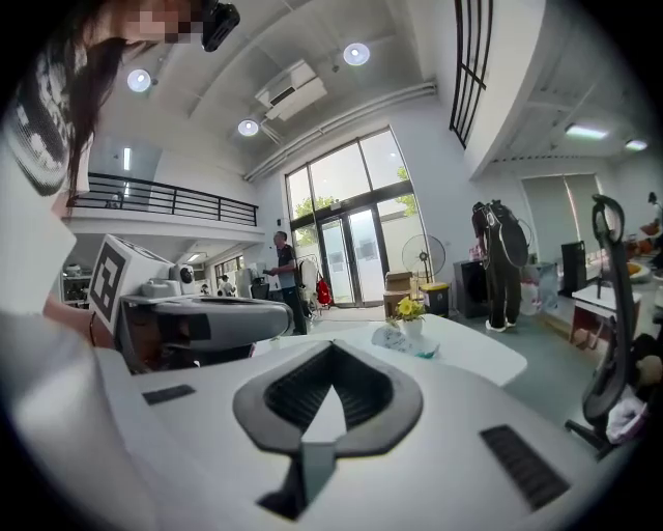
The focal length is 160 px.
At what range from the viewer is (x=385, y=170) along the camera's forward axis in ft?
10.827

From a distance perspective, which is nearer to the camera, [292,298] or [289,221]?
[292,298]

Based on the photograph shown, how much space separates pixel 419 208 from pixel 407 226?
45.3 centimetres

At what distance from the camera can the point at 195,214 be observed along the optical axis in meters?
3.115

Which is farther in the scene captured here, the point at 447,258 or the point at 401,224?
the point at 401,224

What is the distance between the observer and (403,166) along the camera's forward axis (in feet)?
10.184

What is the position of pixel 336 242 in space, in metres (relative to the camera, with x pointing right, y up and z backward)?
(0.121, 0.524, -3.999)

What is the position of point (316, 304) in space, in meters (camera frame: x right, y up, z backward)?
(-0.371, -1.038, -3.755)

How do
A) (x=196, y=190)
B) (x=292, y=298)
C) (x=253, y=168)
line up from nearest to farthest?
(x=292, y=298), (x=196, y=190), (x=253, y=168)

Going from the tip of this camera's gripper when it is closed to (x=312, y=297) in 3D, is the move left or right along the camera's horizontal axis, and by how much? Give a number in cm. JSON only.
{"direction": "left", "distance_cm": 46.2}

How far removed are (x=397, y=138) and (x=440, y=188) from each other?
1.578 meters

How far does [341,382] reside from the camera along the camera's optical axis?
88 mm

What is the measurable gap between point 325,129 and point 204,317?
4746 millimetres

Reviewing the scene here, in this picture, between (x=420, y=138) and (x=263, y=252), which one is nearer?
(x=420, y=138)

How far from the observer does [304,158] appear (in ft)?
13.248

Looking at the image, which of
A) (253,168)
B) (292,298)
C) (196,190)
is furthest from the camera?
(253,168)

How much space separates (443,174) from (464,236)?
4.313 feet

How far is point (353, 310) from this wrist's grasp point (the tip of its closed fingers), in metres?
3.691

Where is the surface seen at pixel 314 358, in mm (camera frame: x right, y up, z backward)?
(-10, -56, -83)

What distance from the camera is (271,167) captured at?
4.292m

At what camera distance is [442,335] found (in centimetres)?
49.6

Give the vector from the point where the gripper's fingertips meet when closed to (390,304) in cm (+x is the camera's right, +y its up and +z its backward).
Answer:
(103.5, -68.6, -248.3)

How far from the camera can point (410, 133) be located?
270.3 cm

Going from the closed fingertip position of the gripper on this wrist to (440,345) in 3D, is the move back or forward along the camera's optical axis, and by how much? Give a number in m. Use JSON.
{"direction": "forward", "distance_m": 0.332}

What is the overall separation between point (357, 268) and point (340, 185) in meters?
2.207

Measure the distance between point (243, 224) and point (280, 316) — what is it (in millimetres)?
5012

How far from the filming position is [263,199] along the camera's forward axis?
15.430ft
